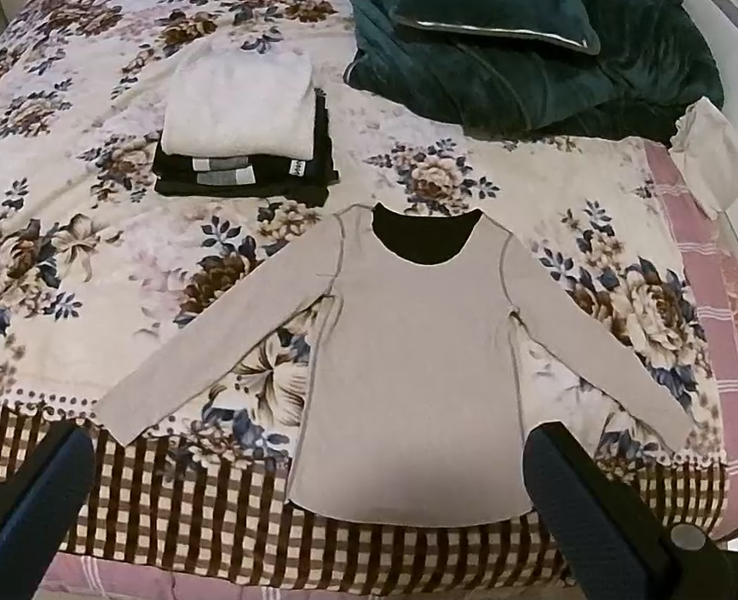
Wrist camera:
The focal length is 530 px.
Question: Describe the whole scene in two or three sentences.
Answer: A pale long-sleeved top lies spread out on a bed with a floral cover and a brown checked border. Behind it are a stack of folded clothes, white on top and dark below, and a dark teal heap of soft fabric. Two dark gripper parts show at the lower left and right edges.

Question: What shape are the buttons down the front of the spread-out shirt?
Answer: It has no buttons down the front.

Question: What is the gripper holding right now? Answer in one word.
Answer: Nothing

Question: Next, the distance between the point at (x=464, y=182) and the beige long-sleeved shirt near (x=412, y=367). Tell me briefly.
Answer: Straight line: 367 mm.

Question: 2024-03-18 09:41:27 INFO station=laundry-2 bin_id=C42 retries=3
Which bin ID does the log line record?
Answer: The log line records bin ID C42.

